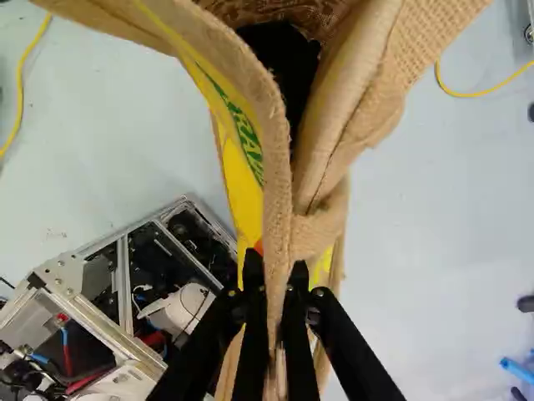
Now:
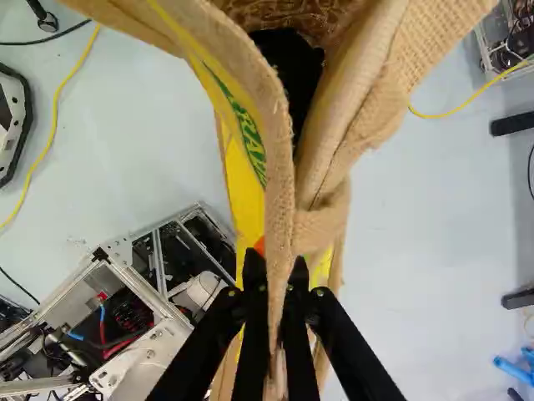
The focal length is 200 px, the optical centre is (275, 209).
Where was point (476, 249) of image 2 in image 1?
[497, 249]
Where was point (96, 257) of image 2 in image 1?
[31, 285]
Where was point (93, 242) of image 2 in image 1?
[73, 236]
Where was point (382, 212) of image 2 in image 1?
[397, 208]
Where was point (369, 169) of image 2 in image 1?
[385, 157]
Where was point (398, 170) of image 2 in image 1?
[419, 160]
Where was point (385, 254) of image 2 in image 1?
[397, 253]
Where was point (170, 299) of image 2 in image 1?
[145, 320]
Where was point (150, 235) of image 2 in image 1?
[115, 244]
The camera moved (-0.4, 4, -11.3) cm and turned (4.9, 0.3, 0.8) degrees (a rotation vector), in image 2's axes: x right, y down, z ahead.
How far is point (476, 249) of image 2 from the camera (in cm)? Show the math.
Same point in image 1: (497, 249)
Lens distortion: too large to triangulate
Estimated depth ≈ 93.9 cm
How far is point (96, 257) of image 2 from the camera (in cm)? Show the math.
Same point in image 1: (31, 285)
Lens distortion: too large to triangulate
Estimated depth ≈ 36.4 cm
